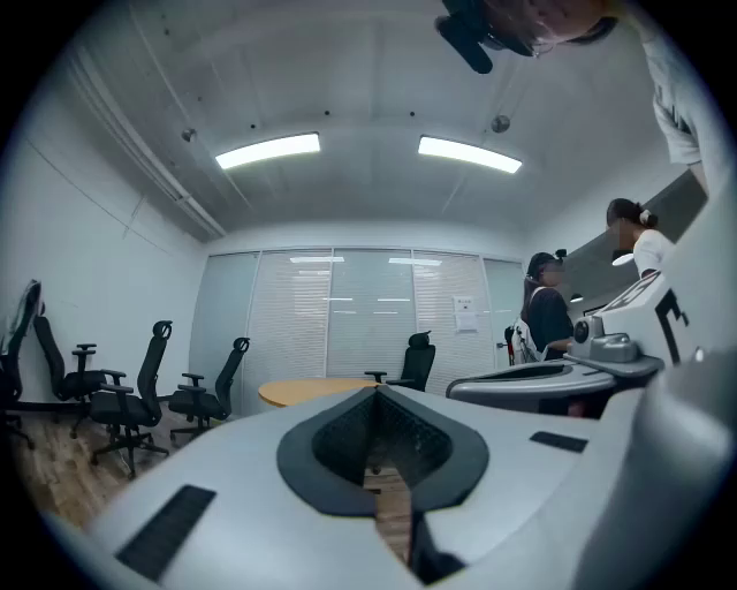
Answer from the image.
Looking at the spot at pixel column 215, row 217 and the spot at pixel column 245, row 361, the camera sits closer to the spot at pixel column 245, row 361.
As the crow flies, the spot at pixel column 271, row 163 to the spot at pixel column 504, row 209 is 4.0 meters.
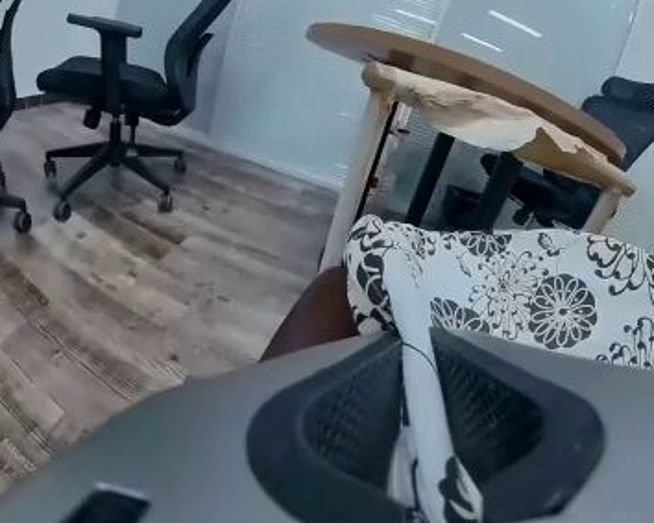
As the crow flies, the spot at pixel column 403, row 12 to the spot at pixel column 571, row 84 is 1.0 meters.
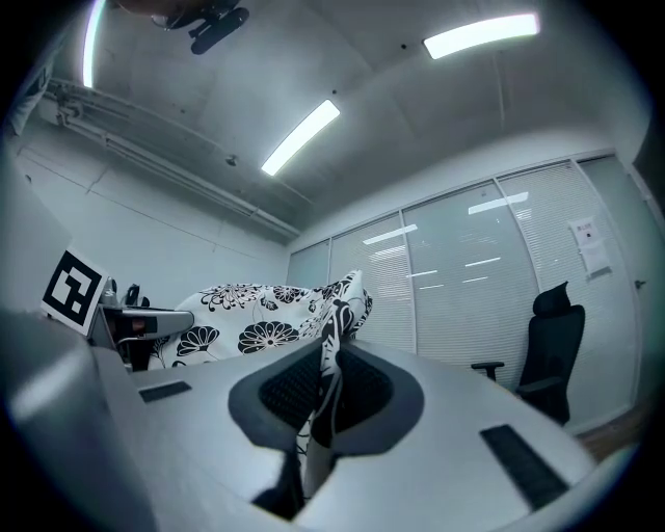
As the crow flies, the spot at pixel column 409, row 229 to the spot at pixel column 357, row 267 is 0.7 meters.
